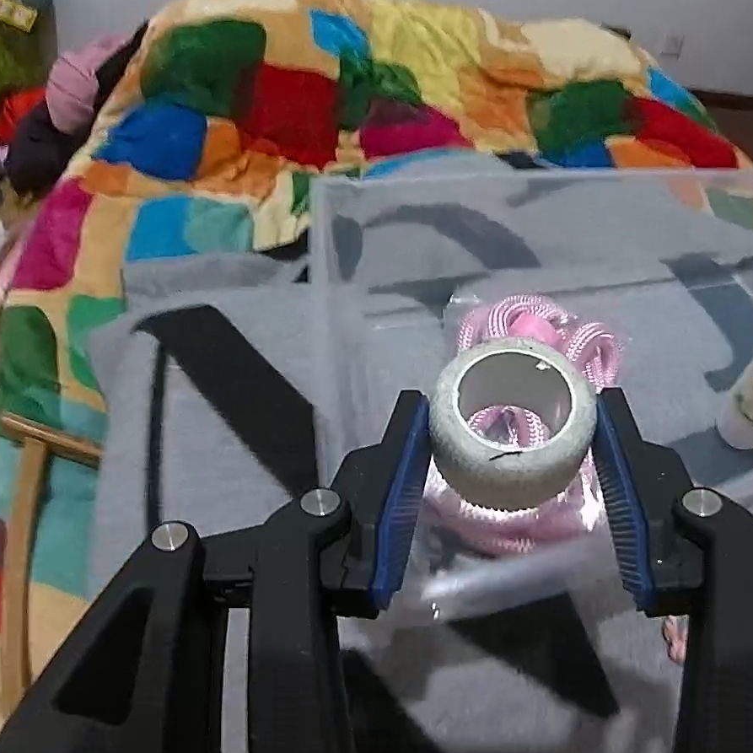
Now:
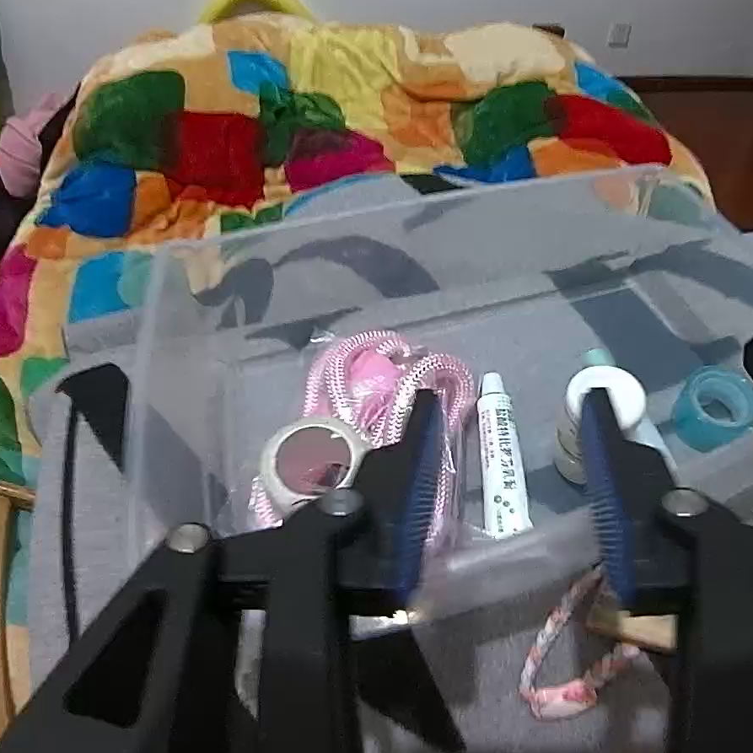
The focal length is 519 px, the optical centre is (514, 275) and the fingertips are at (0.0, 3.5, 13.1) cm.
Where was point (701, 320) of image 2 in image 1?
out of view
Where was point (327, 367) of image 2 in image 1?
[487, 325]
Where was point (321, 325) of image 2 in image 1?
[457, 286]
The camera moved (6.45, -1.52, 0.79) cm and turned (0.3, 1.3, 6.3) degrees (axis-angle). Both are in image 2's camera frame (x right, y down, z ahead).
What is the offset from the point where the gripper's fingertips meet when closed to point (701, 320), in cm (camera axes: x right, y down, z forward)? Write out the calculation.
Match in image 1: out of view, so can't triangulate
Estimated depth ≈ 26.3 cm
Right of the camera ≈ 10.0 cm
Down from the camera ≈ 2.4 cm
From the fingertips = (right, down, depth) − fingertips = (10.0, 2.4, 26.3) − (0.0, 3.5, 13.1) = (10.0, -1.1, 13.2) cm
Between the fingers? no
